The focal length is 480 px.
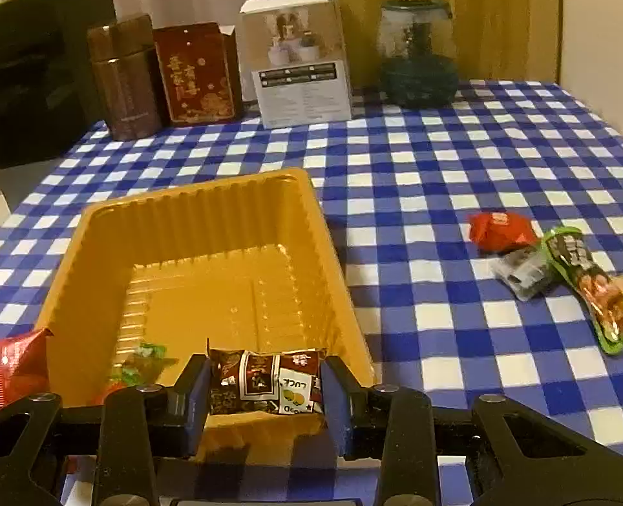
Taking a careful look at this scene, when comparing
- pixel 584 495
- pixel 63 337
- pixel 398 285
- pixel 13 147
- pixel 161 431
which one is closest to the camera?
pixel 584 495

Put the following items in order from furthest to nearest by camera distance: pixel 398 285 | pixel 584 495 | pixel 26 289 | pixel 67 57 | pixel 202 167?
1. pixel 67 57
2. pixel 202 167
3. pixel 26 289
4. pixel 398 285
5. pixel 584 495

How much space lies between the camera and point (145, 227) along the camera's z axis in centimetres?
44.0

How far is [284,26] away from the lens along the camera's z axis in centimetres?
61.3

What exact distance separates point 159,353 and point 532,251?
30.7 centimetres

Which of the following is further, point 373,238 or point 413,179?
point 413,179

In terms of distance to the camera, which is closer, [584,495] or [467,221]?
[584,495]

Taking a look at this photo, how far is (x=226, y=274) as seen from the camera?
430mm

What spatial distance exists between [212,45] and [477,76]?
0.459 meters

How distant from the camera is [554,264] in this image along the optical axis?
1.168 feet

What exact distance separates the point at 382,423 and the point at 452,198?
1.420 feet

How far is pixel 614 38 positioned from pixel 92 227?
725 millimetres

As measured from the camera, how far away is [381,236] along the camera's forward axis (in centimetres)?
45.3

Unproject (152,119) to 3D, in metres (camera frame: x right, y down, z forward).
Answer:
(-0.253, -0.216, 0.727)

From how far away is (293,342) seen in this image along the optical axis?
35.6cm

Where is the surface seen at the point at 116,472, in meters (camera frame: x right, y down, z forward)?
(-0.029, 0.033, 0.063)

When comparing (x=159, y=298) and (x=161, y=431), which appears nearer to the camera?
(x=161, y=431)

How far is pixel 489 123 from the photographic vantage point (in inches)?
25.17

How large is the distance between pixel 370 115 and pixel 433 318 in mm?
429

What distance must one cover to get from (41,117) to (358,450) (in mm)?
1051

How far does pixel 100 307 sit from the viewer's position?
14.63 inches

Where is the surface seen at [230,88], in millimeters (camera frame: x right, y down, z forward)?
(-121, -253, 704)

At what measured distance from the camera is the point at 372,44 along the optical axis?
2.474 ft
